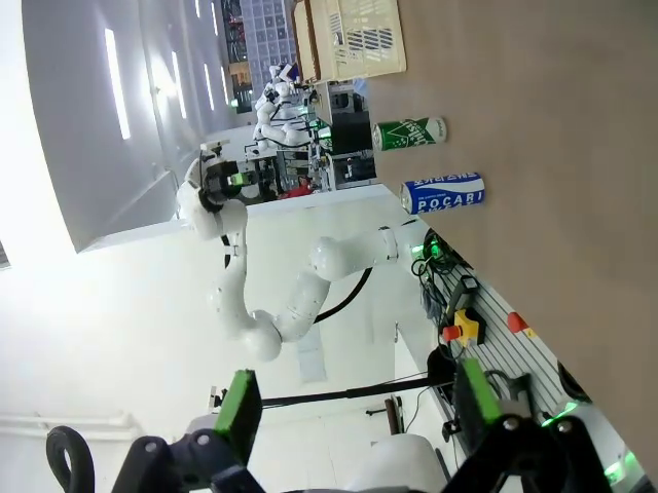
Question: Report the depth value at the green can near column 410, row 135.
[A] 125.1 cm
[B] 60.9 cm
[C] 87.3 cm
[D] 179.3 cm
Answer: B

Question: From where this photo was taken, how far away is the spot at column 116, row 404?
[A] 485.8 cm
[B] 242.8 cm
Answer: B

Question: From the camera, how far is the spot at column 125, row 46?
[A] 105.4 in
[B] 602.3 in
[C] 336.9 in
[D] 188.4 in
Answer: A

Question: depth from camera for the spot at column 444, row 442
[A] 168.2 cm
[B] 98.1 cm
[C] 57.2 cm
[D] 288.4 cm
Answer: B

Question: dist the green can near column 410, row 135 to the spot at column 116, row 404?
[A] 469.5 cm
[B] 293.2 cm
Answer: B

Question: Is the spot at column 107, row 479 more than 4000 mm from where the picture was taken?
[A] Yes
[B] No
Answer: B

